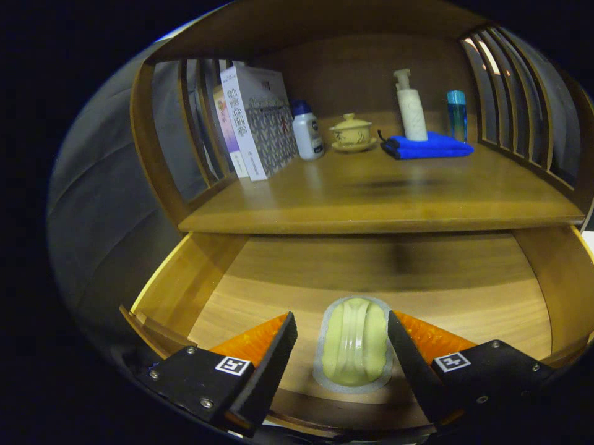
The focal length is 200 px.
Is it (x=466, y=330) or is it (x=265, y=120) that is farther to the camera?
(x=265, y=120)

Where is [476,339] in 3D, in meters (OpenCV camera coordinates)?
(0.154, 0.124, 0.095)

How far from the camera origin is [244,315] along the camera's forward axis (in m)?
0.214

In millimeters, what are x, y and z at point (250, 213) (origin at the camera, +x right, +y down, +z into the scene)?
(-48, -11, 206)

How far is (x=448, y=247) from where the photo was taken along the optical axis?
0.204 m

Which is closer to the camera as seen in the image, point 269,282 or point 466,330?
point 466,330

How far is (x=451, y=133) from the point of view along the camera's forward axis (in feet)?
0.808

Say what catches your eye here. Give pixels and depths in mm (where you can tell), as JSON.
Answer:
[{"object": "folded blue cloth", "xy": [429, 147], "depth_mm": 221}, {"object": "pump bottle", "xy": [411, 108], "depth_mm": 246}, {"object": "clear wrapper", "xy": [352, 346]}, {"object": "countertop", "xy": [382, 213], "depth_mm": 140}, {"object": "saucer", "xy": [354, 149], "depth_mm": 304}, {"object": "wooden drawer", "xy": [184, 281], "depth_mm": 227}]

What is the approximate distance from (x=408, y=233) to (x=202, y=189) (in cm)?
32.2

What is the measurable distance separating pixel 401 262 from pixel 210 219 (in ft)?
0.779

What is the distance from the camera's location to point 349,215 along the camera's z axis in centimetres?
15.0

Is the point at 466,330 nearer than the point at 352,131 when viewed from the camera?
Yes

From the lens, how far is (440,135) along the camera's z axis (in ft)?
0.906

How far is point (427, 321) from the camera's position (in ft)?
0.456

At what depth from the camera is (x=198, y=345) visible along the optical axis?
185 millimetres

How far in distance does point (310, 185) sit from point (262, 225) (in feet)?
0.279

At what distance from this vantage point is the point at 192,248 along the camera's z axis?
0.248m

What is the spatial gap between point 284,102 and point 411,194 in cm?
32.4
